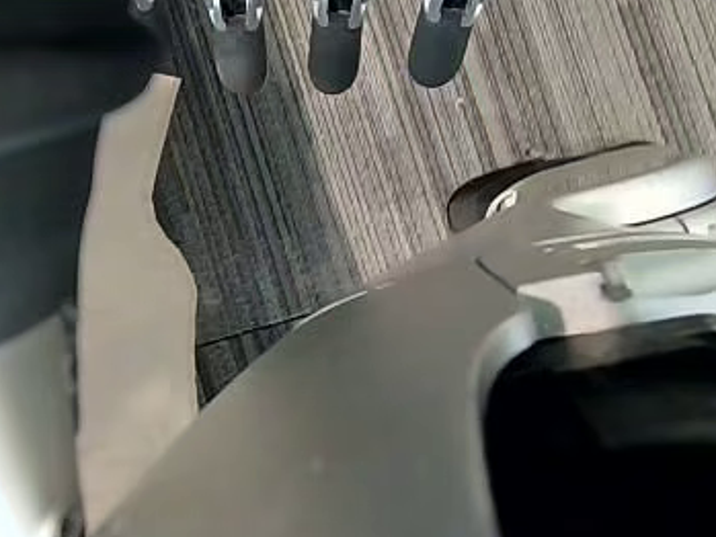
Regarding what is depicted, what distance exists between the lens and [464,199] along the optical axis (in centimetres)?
62.5

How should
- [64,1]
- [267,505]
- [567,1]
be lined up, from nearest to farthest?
[64,1] < [267,505] < [567,1]

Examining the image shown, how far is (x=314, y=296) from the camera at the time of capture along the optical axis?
66.6 centimetres

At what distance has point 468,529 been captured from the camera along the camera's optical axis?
0.239 ft

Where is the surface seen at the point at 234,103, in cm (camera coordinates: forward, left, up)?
(64.6, 13.3, 17.8)

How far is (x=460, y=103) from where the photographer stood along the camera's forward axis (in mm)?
616

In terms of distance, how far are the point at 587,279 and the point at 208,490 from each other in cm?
7.6

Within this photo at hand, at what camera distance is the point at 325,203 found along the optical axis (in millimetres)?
650

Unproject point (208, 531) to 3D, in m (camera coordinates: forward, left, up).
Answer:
(0.083, 0.020, -0.034)

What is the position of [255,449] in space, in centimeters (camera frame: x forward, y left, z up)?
(9.2, 1.5, -2.7)

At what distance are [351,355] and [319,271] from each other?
1.829ft

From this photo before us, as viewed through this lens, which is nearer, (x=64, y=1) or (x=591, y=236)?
(x=64, y=1)

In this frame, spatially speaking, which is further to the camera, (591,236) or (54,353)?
(591,236)

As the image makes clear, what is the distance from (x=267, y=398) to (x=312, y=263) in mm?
561

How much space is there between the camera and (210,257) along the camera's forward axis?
675mm

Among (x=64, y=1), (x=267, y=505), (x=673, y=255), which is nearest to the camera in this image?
(x=64, y=1)

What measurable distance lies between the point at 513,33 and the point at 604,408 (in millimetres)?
566

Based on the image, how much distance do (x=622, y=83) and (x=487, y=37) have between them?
0.129m

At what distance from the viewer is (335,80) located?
19.8 cm

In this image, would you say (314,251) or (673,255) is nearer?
(673,255)

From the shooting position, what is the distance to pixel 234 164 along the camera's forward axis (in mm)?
656

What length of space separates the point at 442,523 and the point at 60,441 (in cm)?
4.5

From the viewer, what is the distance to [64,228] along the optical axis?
59 millimetres
